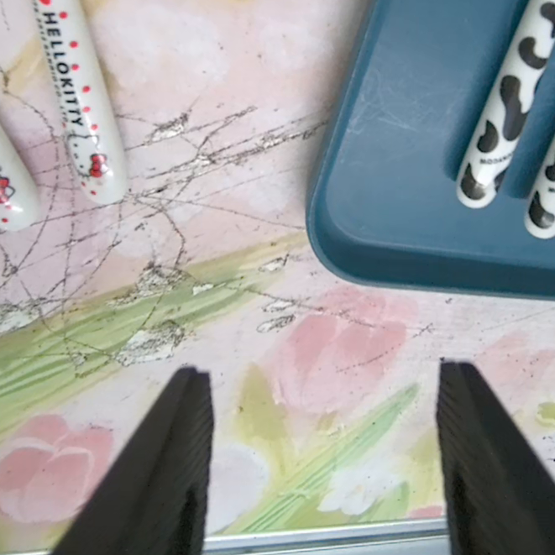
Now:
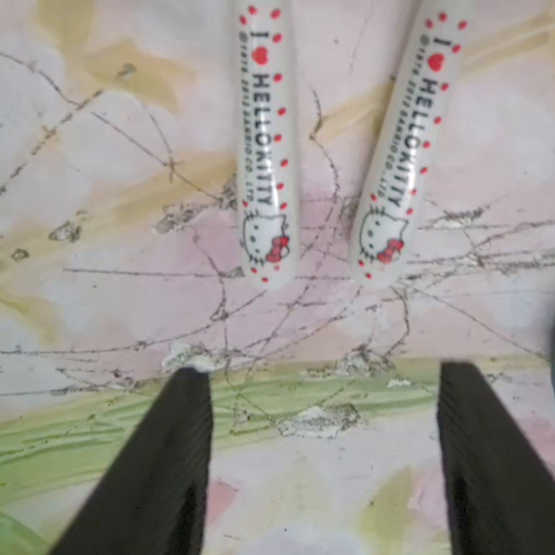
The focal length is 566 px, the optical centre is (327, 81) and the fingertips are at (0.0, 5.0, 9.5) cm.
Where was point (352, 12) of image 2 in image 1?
out of view
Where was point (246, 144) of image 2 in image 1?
out of view
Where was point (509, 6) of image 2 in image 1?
out of view
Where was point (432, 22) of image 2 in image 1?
out of view
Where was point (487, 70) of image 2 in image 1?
out of view
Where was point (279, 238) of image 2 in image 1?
out of view
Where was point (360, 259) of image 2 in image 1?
[82, 181]
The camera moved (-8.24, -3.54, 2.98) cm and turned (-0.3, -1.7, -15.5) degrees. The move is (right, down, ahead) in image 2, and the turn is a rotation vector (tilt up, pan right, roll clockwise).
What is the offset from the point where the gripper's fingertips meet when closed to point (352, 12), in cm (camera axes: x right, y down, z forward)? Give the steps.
Match in image 1: out of view, so can't triangulate
Depth by eye: about 12.3 cm
Right of the camera = (x - centre x) * depth / focal length = (352 - 327) * 12.3 / 566 = 0.5 cm
Down from the camera = (y - centre y) * depth / focal length = (12 - 81) * 12.3 / 566 = -1.5 cm
Offset = (right, down, depth) - fingertips = (0.5, -1.5, 12.3) - (0.0, 5.0, 9.5) = (0.5, -6.5, 2.8) cm
Between the fingers? no
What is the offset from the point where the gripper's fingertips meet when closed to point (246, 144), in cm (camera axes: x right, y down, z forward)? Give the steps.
Match in image 1: out of view, so can't triangulate
Depth by eye: about 12.4 cm
Right of the camera = (x - centre x) * depth / focal length = (246 - 327) * 12.4 / 566 = -1.8 cm
Down from the camera = (y - centre y) * depth / focal length = (144 - 81) * 12.4 / 566 = 1.4 cm
Offset = (right, down, depth) - fingertips = (-1.8, 1.4, 12.4) - (0.0, 5.0, 9.5) = (-1.8, -3.6, 2.9) cm
Between the fingers? no
